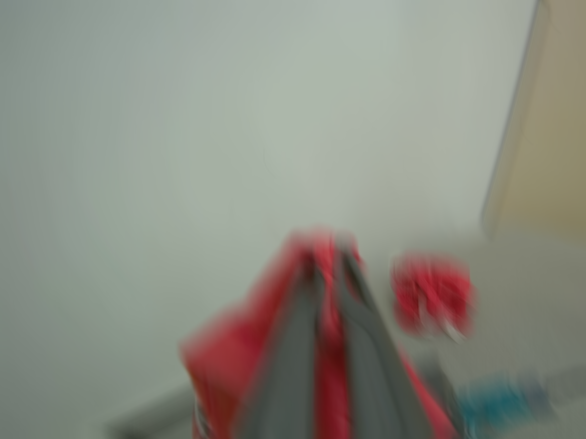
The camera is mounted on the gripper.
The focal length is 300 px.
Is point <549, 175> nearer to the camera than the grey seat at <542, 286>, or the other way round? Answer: the grey seat at <542, 286>
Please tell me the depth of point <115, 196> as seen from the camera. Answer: approx. 53.8 centimeters
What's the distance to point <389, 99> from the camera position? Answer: approx. 85.8 centimeters
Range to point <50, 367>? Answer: approx. 54.5 centimeters
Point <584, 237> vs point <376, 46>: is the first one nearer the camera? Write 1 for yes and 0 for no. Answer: 0
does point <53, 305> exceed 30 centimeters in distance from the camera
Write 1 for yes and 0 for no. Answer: 1
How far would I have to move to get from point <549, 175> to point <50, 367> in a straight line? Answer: approx. 176.9 centimeters
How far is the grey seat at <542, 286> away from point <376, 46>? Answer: approx. 72.8 centimeters
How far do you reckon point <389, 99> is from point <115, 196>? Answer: approx. 74.0 centimeters
